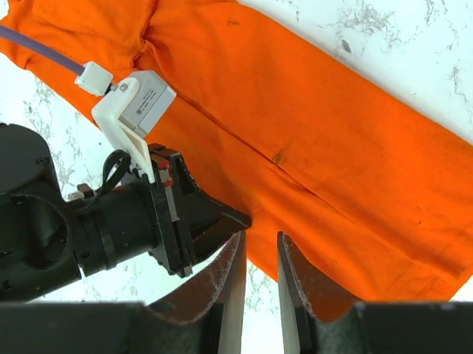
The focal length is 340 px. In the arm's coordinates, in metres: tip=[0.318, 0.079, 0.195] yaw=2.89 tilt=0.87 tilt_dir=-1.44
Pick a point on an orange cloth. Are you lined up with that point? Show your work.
Orange cloth: pixel (395, 206)
Going straight down, the gripper lands at: (339, 203)
Gap right in the image: about 0.047 m
Gap up in the image: about -0.001 m
Image right, in the arm's axes = (cos(yaw), sin(yaw)) = (cos(2.89), sin(2.89)) = (-0.969, 0.249)
Image up, in the arm's axes = (-sin(yaw), cos(yaw)) = (-0.249, -0.969)
Move = gap right * image right + gap up * image up = 0.047 * (-0.969, 0.249) + (-0.001) * (-0.249, -0.969) = (-0.045, 0.013) m
Goal = tip + move = (0.318, 0.079) + (-0.045, 0.013) = (0.273, 0.092) m
Length of the move = sqrt((-0.045)^2 + 0.013^2) = 0.047 m
Lined up (within 0.02 m)? 0.047 >= 0.02, so no
